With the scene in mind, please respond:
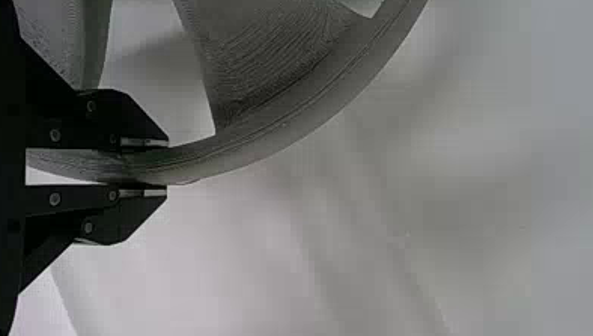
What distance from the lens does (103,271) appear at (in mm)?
250

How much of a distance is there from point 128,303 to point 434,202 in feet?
0.80

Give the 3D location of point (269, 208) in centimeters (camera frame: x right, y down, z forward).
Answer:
(-2.0, 3.1, 24.8)

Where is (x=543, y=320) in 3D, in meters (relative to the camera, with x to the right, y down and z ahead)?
(0.184, 0.113, 0.238)

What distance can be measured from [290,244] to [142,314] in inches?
4.92

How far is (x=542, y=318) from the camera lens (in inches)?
9.37

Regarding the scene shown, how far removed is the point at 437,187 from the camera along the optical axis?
0.802 feet

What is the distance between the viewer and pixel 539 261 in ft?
0.78

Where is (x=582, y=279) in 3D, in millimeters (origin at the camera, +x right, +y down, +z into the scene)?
(212, 83, 237)

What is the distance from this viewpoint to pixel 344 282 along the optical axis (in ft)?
0.81

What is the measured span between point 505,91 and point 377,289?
0.18 metres

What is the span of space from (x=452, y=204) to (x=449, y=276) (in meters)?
0.05

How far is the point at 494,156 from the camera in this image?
0.24 metres

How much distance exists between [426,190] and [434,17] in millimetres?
135

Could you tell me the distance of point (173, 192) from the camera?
0.25 meters

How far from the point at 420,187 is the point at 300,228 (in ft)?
0.32

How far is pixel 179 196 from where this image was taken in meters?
0.25

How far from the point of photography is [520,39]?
0.25 meters
